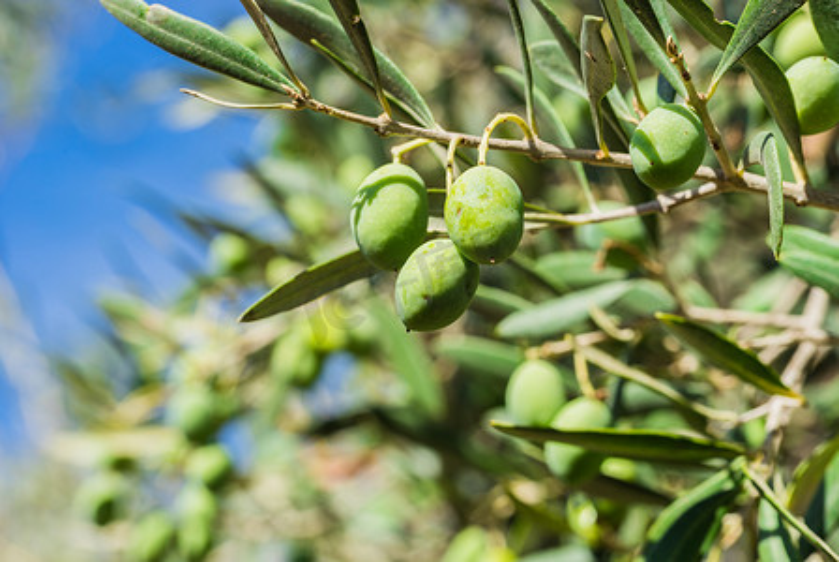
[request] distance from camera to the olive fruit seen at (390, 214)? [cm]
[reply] roughly 23.8 cm
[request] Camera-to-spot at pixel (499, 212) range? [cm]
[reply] roughly 22.7 cm
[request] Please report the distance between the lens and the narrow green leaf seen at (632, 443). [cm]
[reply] roughly 28.2 cm
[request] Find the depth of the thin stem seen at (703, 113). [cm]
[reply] roughly 24.6 cm
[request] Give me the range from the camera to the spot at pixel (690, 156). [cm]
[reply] roughly 23.7 cm
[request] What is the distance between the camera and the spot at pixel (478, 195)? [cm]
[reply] roughly 22.9 cm
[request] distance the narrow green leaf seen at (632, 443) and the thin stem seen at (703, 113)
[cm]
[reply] roughly 7.7 cm
